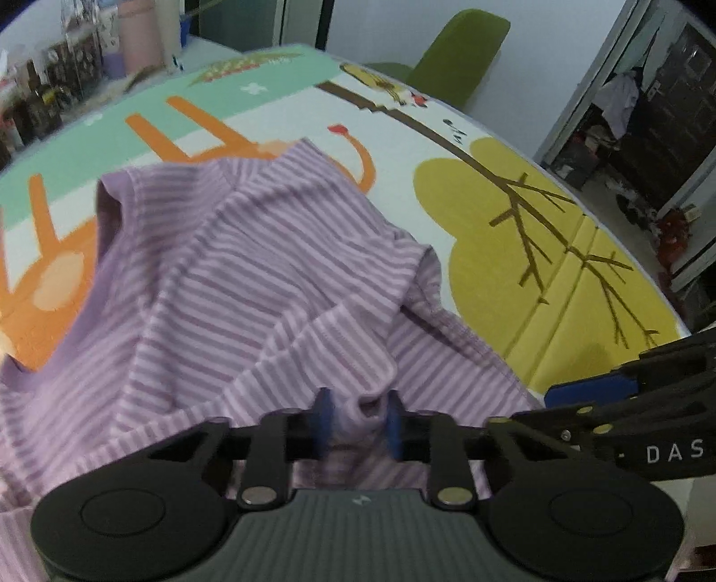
how far away is the surface at x=620, y=165 from the camera in this shot
(Unit: millimetres) -> 1775
Say the depth of the surface at x=84, y=210. (Unit: millimetres) -> 220
closer to camera: the surface at x=128, y=273 or the surface at x=306, y=203? -> surface at x=128, y=273
What distance separates the surface at x=117, y=429 from the camera, in millimetres? -> 120
Can you tell how far the surface at x=372, y=416 is from the camera, in millimetres? -> 145
what is distance of the surface at x=556, y=282 to the camera
(Unit: millimetres) -> 270
